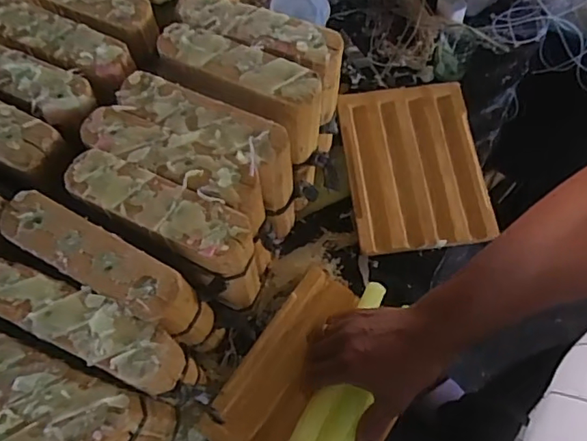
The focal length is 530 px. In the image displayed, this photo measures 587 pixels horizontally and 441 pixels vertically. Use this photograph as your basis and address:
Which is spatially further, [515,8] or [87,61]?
[515,8]

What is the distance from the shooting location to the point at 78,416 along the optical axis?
38.0 cm

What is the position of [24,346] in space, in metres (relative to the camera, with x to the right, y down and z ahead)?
(-0.202, 0.094, 0.403)

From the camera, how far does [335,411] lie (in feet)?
1.597

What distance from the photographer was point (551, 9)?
2.507 ft

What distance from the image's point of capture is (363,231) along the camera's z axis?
63.3 cm

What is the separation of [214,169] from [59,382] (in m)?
0.203

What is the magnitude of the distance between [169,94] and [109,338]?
221 millimetres

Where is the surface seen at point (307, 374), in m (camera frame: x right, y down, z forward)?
(0.014, 0.148, 0.513)

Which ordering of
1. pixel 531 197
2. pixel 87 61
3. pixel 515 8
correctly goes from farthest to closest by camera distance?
pixel 531 197 > pixel 515 8 > pixel 87 61

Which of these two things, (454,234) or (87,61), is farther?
(454,234)

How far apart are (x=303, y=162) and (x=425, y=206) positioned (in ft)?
0.550

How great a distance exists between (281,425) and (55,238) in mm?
298

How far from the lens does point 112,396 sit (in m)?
0.386

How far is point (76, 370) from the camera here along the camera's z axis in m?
0.396

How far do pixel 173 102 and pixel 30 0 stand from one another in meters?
0.212

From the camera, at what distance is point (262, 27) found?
517 millimetres

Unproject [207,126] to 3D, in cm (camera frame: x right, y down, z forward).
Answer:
(-7.6, -8.2, 47.1)

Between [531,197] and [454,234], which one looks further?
[531,197]

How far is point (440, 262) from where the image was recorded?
64.3 cm

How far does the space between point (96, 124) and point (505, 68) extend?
1.820ft

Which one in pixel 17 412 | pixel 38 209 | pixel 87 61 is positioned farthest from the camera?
pixel 87 61

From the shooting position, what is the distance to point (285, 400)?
0.571 m
